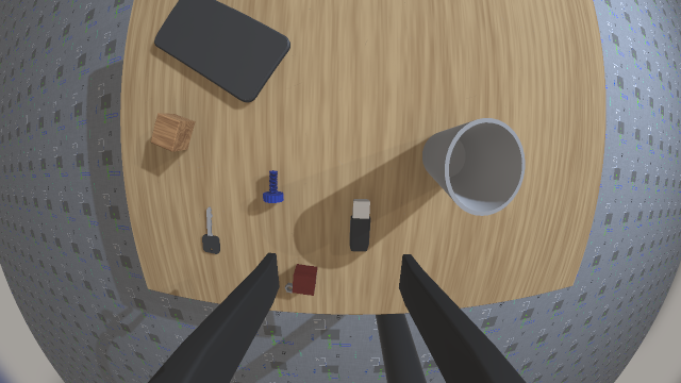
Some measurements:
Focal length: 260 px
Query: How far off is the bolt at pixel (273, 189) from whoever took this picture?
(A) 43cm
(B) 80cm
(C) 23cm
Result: C
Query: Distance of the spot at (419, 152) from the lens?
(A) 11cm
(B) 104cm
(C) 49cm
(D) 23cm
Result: D
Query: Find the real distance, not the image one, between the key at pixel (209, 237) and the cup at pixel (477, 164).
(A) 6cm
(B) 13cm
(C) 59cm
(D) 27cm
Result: D
